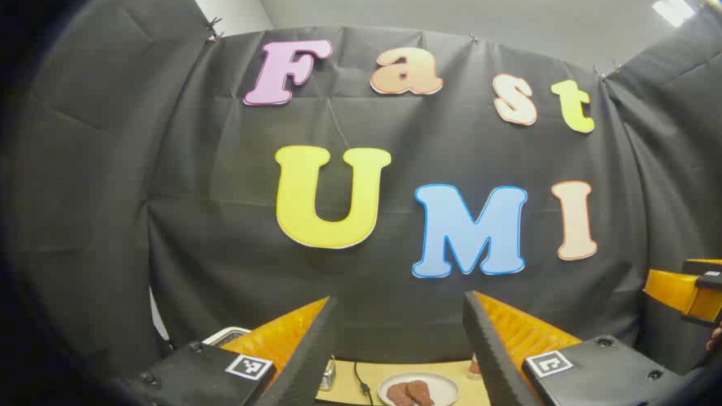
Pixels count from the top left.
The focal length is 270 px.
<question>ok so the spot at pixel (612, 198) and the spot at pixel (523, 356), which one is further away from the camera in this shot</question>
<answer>The spot at pixel (612, 198) is more distant.</answer>
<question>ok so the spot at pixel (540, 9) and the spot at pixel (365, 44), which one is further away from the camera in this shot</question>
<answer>The spot at pixel (540, 9) is more distant.</answer>
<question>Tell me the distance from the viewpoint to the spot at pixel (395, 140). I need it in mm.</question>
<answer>775 mm.</answer>
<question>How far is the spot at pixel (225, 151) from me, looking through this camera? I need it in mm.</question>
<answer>It's roughly 780 mm from the lens.</answer>
